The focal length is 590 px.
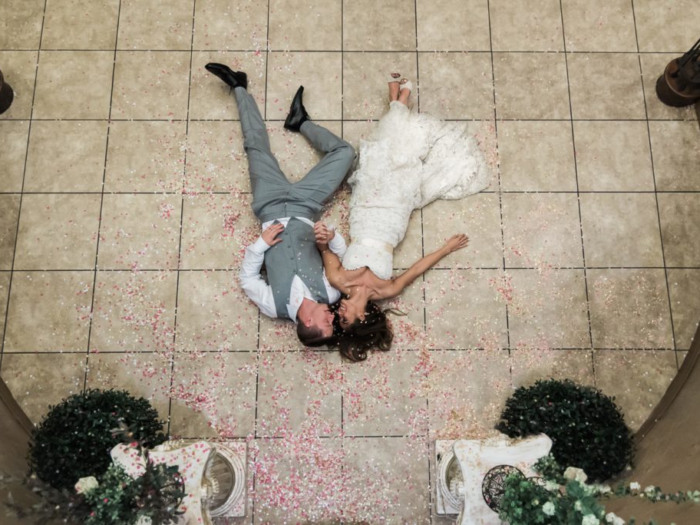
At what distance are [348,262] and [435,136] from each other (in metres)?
0.93

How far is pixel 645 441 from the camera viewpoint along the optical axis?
3096mm

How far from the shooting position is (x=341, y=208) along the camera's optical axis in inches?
133

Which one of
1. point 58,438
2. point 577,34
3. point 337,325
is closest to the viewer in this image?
point 58,438

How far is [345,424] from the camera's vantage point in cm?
318

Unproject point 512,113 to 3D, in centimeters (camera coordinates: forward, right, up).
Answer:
(354, 97, 89)

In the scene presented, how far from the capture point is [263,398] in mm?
3192

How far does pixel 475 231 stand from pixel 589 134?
0.93m

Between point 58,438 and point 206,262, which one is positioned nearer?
point 58,438

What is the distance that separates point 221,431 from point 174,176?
147 centimetres

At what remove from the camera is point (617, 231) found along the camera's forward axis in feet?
11.2

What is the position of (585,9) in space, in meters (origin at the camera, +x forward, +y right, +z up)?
(3.68, 1.46, 1.57)

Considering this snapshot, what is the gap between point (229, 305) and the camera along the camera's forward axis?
329 centimetres

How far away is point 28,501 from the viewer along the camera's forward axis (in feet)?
9.13

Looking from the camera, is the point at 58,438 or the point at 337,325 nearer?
the point at 58,438

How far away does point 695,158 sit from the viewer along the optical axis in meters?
3.51

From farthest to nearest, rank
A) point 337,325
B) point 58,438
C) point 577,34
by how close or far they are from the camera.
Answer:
1. point 577,34
2. point 337,325
3. point 58,438

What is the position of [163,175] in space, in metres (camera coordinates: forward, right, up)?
(3.42, -1.08, 0.51)

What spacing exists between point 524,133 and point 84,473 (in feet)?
9.61

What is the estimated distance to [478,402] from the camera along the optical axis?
3.21 meters

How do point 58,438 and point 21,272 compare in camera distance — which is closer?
point 58,438

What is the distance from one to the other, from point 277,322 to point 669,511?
2.08m

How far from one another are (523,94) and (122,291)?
2.61 m
